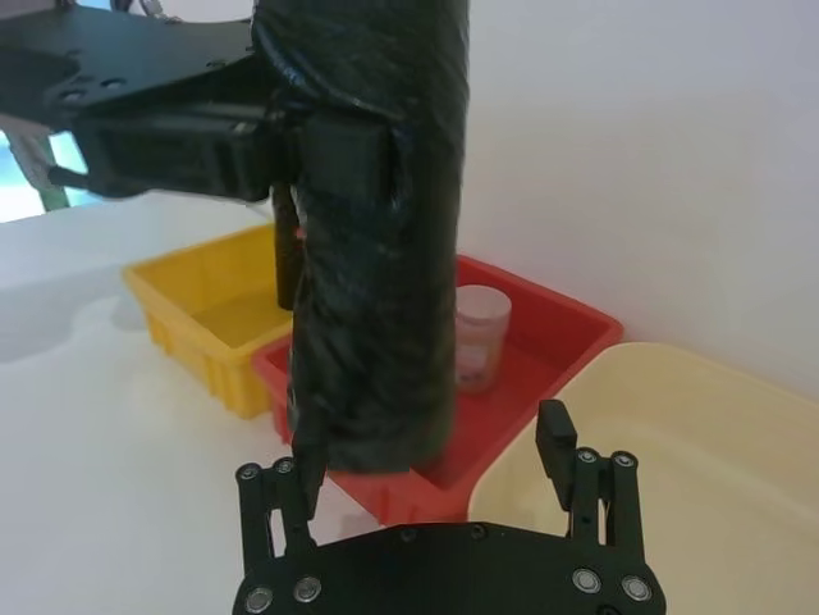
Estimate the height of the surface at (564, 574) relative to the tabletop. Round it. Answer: About 22 centimeters
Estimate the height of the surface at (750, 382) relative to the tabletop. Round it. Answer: About 7 centimeters
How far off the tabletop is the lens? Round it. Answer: About 31 centimeters
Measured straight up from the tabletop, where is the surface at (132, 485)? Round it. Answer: About 0 centimeters
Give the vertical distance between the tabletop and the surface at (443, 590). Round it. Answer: About 22 centimeters
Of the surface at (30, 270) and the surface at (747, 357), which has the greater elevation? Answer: The surface at (747, 357)
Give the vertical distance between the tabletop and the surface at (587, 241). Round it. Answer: About 11 centimeters
